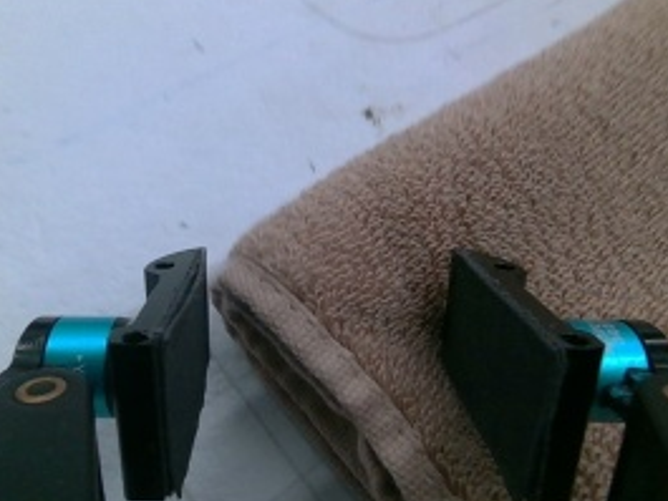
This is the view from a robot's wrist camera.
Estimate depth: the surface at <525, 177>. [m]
0.126 metres

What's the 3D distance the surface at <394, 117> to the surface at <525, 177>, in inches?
2.0 inches

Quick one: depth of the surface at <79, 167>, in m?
0.135 metres

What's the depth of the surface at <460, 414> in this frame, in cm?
9.4 centimetres

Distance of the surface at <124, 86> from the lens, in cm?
15.2 centimetres

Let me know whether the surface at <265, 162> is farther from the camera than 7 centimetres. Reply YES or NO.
YES

